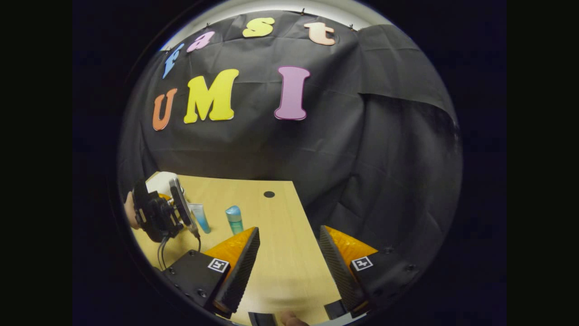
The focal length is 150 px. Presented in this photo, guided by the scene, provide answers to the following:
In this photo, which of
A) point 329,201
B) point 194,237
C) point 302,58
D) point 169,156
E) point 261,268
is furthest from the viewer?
point 329,201

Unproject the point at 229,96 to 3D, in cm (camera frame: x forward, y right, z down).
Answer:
(57.1, -29.8, -38.5)

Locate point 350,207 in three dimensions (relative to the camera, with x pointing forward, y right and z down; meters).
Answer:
(0.978, 0.456, 0.357)

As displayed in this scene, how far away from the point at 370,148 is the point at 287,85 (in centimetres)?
66.0

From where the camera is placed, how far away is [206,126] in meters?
0.611

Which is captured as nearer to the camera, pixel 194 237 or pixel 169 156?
pixel 194 237

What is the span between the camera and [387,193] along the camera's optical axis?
0.705 meters

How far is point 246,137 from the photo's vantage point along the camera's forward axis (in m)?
0.672

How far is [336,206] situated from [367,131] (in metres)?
0.683

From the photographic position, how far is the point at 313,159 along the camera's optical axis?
0.830 metres

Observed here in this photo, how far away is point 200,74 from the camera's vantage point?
48.8 centimetres

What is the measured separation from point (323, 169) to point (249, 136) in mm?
491

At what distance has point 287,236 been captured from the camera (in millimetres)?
446

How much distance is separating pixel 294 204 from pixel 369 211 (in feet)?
1.874

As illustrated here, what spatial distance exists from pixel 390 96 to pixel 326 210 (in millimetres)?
1015

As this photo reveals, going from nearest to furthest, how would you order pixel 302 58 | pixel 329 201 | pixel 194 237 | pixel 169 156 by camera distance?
pixel 194 237, pixel 302 58, pixel 169 156, pixel 329 201

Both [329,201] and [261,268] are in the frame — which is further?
[329,201]

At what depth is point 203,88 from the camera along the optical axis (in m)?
0.527

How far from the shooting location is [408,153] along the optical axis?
0.571 metres

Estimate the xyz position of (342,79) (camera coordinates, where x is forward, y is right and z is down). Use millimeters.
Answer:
(679, 316, -597)

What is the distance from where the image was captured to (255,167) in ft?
2.538

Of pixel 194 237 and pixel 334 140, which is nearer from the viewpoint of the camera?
pixel 194 237

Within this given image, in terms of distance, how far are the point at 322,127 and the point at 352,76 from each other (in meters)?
0.480
